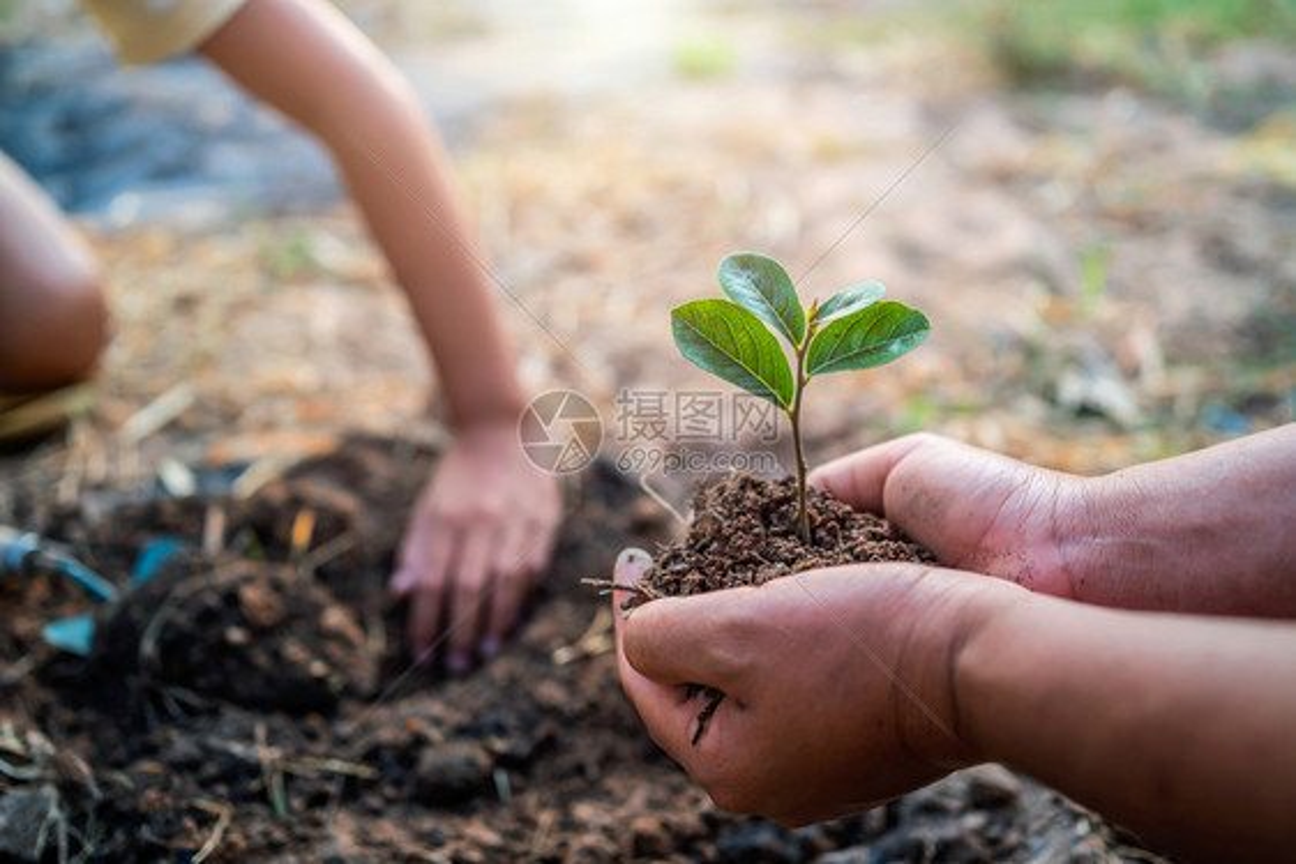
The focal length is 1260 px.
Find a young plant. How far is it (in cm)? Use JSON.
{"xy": [803, 330], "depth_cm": 47.3}
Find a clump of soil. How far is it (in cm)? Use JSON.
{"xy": [769, 540], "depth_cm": 49.5}
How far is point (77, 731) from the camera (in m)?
0.602
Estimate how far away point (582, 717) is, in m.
0.609
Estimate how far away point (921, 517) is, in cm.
50.6
